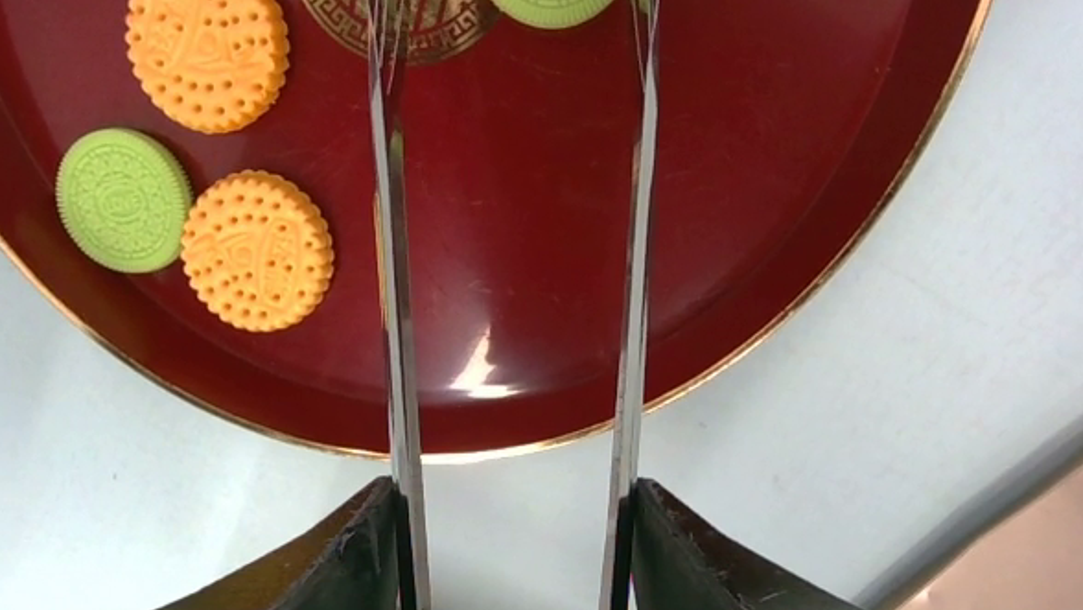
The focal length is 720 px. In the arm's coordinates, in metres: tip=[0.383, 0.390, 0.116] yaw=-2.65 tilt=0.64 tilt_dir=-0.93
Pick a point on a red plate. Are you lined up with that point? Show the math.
Red plate: at (809, 70)
Where the gripper would land if lowered straight down: (547, 394)
Offset right in the image ≈ 0.073 m
Offset up in the image ≈ 0.094 m
Image right, in the arm's axes = (cos(yaw), sin(yaw)) = (cos(-2.65), sin(-2.65)) = (-0.882, -0.472)
Image up, in the arm's axes = (-sin(yaw), cos(yaw)) = (0.472, -0.882)
Move = offset right × image right + offset up × image up = 0.073 × (-0.882, -0.472) + 0.094 × (0.472, -0.882) = (-0.020, -0.117) m
Target = tip + move = (0.383, 0.390) + (-0.020, -0.117) = (0.363, 0.273) m
Distance to move = √((-0.020)² + (-0.117)²) = 0.119 m
Lined up (within 0.02 m)? 0.119 ≥ 0.02, so no
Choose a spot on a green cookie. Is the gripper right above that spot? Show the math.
Green cookie: at (126, 198)
Where the gripper would land if lowered straight down: (547, 394)
Offset right in the image ≈ -0.132 m
Offset up in the image ≈ 0.062 m
Image right, in the arm's axes = (cos(yaw), sin(yaw)) = (cos(-2.65), sin(-2.65)) = (-0.882, -0.472)
Image up, in the arm's axes = (-sin(yaw), cos(yaw)) = (0.472, -0.882)
Move = offset right × image right + offset up × image up = -0.132 × (-0.882, -0.472) + 0.062 × (0.472, -0.882) = (0.146, 0.008) m
Target = tip + move = (0.383, 0.390) + (0.146, 0.008) = (0.529, 0.398) m
Distance to move = √(0.146² + 0.008²) = 0.146 m
Lined up (within 0.02 m)? 0.146 ≥ 0.02, so no
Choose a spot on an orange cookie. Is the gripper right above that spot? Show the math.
Orange cookie: at (207, 28)
Where the gripper would land if lowered straight down: (547, 394)
Offset right in the image ≈ -0.096 m
Offset up in the image ≈ 0.108 m
Image right, in the arm's axes = (cos(yaw), sin(yaw)) = (cos(-2.65), sin(-2.65)) = (-0.882, -0.472)
Image up, in the arm's axes = (-sin(yaw), cos(yaw)) = (0.472, -0.882)
Move = offset right × image right + offset up × image up = -0.096 × (-0.882, -0.472) + 0.108 × (0.472, -0.882) = (0.136, -0.050) m
Target = tip + move = (0.383, 0.390) + (0.136, -0.050) = (0.519, 0.340) m
Distance to move = √(0.136² + (-0.050)²) = 0.145 m
Lined up (within 0.02 m)? 0.145 ≥ 0.02, so no
